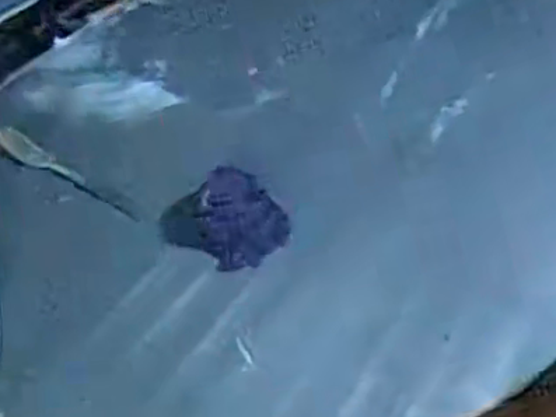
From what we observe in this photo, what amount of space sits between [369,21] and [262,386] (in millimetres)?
573

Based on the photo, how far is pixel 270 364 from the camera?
0.63 m

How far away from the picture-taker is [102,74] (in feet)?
2.81

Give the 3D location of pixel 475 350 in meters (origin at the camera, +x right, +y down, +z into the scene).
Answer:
(0.140, 0.101, 0.618)

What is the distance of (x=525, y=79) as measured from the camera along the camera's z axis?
0.90 meters

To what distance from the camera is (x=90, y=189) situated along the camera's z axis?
2.455ft

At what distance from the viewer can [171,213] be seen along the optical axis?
2.275ft

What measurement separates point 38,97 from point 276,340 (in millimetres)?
382

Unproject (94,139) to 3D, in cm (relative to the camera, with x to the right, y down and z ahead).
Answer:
(-17.6, -6.6, 79.9)

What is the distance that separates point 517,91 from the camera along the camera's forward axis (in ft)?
2.90

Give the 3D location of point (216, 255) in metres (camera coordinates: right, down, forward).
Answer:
(-0.051, 0.038, 0.684)

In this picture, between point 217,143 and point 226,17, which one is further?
point 226,17

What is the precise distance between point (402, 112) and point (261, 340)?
0.973 ft

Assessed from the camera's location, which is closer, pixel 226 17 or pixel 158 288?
pixel 158 288

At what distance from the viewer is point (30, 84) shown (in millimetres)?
846

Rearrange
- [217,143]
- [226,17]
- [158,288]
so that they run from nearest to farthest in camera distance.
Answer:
[158,288] → [217,143] → [226,17]

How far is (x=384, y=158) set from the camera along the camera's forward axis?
0.80 meters

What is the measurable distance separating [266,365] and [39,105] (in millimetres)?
390

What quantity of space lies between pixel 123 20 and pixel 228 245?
1.190ft

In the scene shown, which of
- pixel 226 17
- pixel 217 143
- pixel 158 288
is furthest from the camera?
pixel 226 17

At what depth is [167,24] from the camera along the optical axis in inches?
37.57

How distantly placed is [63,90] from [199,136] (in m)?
0.15
